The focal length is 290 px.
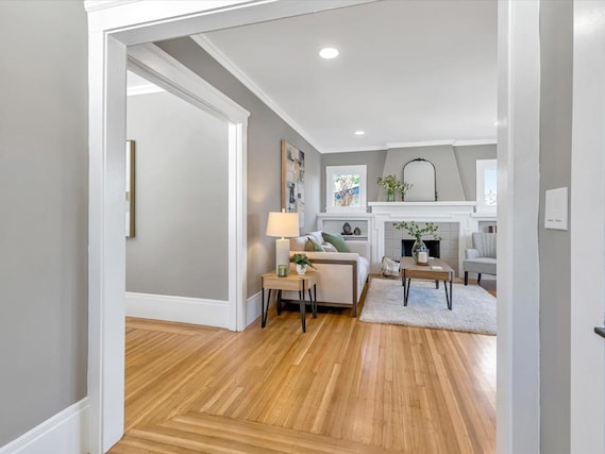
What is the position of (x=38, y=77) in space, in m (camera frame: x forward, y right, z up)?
(1.26, -1.12, 0.63)

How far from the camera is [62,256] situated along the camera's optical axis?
53.8 inches

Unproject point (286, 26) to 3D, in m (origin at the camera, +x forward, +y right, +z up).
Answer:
(2.18, -0.12, 1.49)

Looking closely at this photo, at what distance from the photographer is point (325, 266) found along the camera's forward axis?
3358 millimetres

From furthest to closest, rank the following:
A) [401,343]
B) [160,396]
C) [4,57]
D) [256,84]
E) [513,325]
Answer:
[256,84], [401,343], [160,396], [4,57], [513,325]

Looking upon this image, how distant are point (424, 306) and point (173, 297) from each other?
2940 millimetres

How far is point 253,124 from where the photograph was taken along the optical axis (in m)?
3.27

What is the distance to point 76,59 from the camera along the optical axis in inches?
55.1

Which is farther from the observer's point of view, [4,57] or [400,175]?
[400,175]

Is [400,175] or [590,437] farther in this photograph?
[400,175]

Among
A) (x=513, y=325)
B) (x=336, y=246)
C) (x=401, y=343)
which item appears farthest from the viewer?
(x=336, y=246)

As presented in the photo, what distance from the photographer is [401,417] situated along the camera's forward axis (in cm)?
164

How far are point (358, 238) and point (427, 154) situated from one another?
6.94 feet

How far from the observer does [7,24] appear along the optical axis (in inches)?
45.6

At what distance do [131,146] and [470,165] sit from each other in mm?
5634

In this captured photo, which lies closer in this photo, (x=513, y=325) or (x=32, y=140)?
(x=513, y=325)

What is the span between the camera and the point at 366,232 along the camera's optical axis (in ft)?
20.3

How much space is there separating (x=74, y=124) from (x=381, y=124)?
412 centimetres

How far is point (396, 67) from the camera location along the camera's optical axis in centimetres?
279

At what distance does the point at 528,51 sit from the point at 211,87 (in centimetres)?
222

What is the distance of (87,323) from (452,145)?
6.00m

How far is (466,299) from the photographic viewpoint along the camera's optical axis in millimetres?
3915

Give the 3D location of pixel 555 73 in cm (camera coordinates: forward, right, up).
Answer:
(84, 73, 44)
